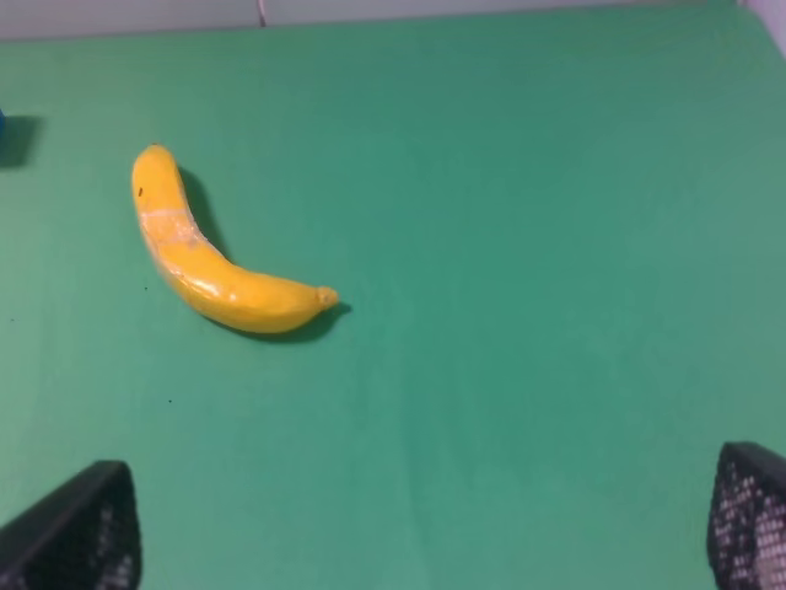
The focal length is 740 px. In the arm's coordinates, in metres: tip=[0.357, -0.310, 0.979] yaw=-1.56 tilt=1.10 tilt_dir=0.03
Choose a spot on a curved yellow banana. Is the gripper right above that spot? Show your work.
Curved yellow banana: at (252, 301)
Spot straight below the gripper: below the picture
Offset right in the picture ≈ -0.088 m
Offset up in the picture ≈ 0.210 m
Picture right, in the arm's axes = (cos(yaw), sin(yaw)) = (cos(-1.56), sin(-1.56)) = (0.011, -1.000)
Picture up, in the arm's axes = (-sin(yaw), cos(yaw)) = (1.000, 0.011)
Move = offset right × picture right + offset up × picture up = -0.088 × (0.011, -1.000) + 0.210 × (1.000, 0.011) = (0.209, 0.090) m
Target = tip + move = (0.357, -0.310) + (0.209, 0.090) = (0.566, -0.220) m
Length of the move = √(0.209² + 0.090²) = 0.228 m
Lined up (within 0.02 m)? 0.228 ≥ 0.02, so no
